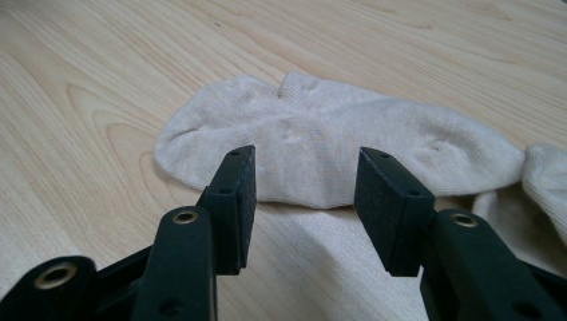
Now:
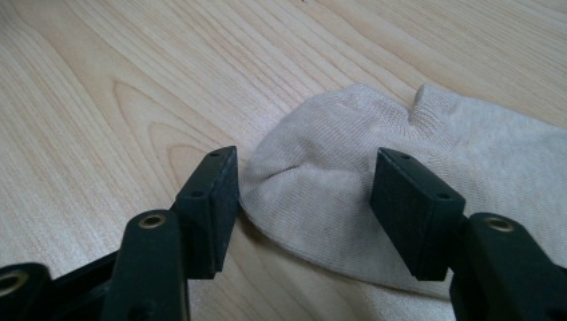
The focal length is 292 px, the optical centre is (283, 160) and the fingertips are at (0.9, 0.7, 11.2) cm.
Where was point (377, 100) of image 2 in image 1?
[253, 83]
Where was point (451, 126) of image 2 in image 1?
[307, 96]
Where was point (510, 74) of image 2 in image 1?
[367, 66]
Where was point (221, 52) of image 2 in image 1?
[152, 62]
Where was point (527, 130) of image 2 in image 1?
[367, 98]
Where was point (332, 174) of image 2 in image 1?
[219, 131]
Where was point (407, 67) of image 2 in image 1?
[291, 65]
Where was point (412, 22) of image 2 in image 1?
[300, 36]
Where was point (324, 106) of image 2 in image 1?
[215, 88]
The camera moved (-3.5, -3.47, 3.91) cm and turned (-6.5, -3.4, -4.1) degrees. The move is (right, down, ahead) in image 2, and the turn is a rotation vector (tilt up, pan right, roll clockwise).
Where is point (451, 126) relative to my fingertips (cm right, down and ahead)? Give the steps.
Same point in image 1: (307, 96)
Lens distortion: small
Without the rotation = (307, 96) rotated by (6.5, 3.4, 4.1) degrees = (332, 62)
Disparity in x = 332 − 451 = -119 px
Pixels from centre = 332 − 283 = 49 px
Depth = (focal length × move right − pixels from centre × move ahead) / disparity = (292 × (-3.5) − 49 × 3.91) / (-119) = (-1022 − 191.59) / (-119) = -1213.59 / (-119) = 10.2 cm
Right of the camera = (x − centre x) × depth / focal length = (451 − 283) × 10.2 / 292 = 5.9 cm
Down from the camera = (y − centre y) × depth / focal length = (126 − 160) × 10.2 / 292 = -1.2 cm
From the fingertips = (right, down, depth) − fingertips = (5.9, -1.2, 10.2) − (0.9, 0.7, 11.2) = (5.0, -1.9, -1.0) cm
Between the fingers? no
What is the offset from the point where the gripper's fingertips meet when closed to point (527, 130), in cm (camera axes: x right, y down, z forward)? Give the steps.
Same point in image 1: (367, 98)
Lens distortion: small
Without the rotation = (367, 98) rotated by (6.5, 3.4, 4.1) degrees = (395, 68)
Disparity in x = 395 − 527 = -132 px
Pixels from centre = 395 − 283 = 112 px
Depth = (focal length × move right − pixels from centre × move ahead) / disparity = (292 × (-3.5) − 112 × 3.91) / (-132) = (-1022 − 437.92) / (-132) = -1459.92 / (-132) = 11.1 cm
Right of the camera = (x − centre x) × depth / focal length = (527 − 283) × 11.1 / 292 = 9.3 cm
Down from the camera = (y − centre y) × depth / focal length = (130 − 160) × 11.1 / 292 = -1.1 cm
From the fingertips = (right, down, depth) − fingertips = (9.3, -1.1, 11.1) − (0.9, 0.7, 11.2) = (8.4, -1.8, -0.1) cm
Between the fingers? no
